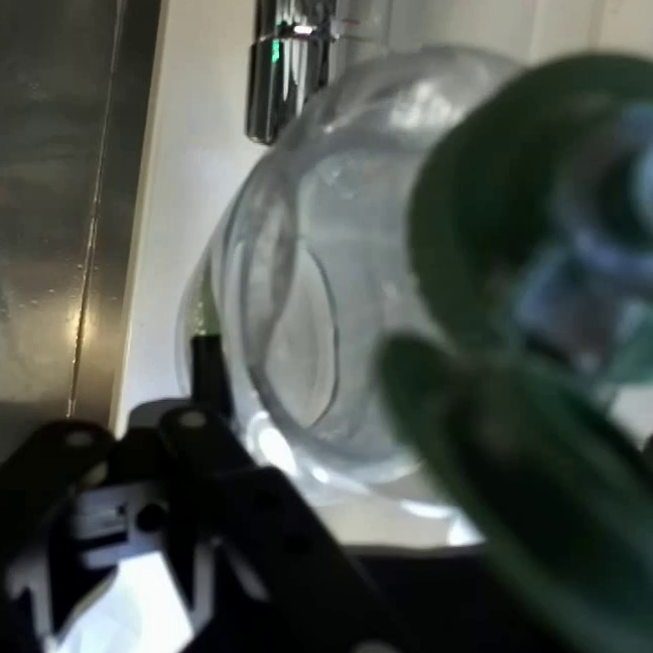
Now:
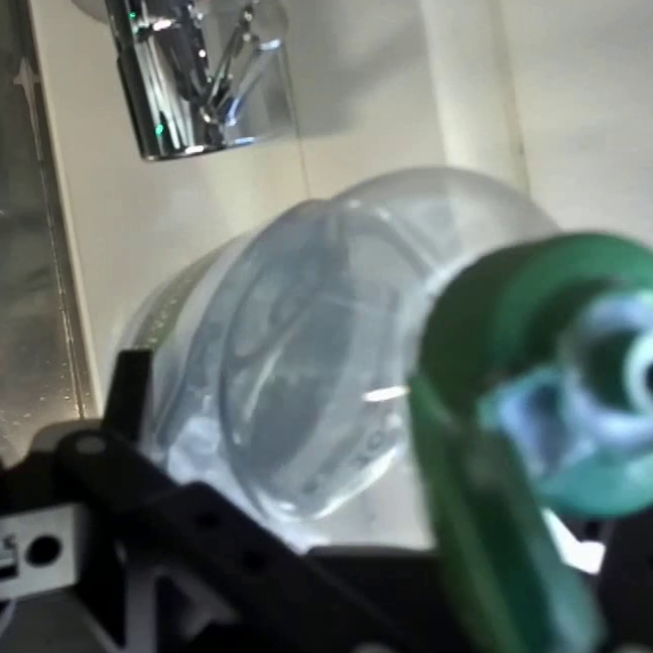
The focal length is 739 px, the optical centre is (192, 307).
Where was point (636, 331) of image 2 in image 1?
moved
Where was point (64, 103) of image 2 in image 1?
[178, 50]
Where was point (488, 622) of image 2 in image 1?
on the gripper
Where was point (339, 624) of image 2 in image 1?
on the gripper
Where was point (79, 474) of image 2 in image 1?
on the gripper
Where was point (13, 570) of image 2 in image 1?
on the gripper
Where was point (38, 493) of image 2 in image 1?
on the gripper
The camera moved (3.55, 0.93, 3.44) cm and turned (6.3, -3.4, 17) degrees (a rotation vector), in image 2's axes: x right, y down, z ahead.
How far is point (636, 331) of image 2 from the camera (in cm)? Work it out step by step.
Same point in image 1: it moved, so can't triangulate
Depth by eye ≈ 7.7 cm
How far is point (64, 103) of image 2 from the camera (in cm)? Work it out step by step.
Same point in image 1: (178, 50)
Lens distortion: small
Without the rotation = (178, 50) rotated by (-6.3, 3.4, -17) degrees = (161, 146)
Disparity in x = 161 - 64 = 97 px
Pixels from centre = 161 - 192 = -31 px
Depth = (focal length × move right - pixels from centre × move ahead) / disparity = (739 × 3.55 - (-31) × 3.44) / 97 = (2623.45 - (-106.64)) / 97 = 2730.09 / 97 = 28.1 cm
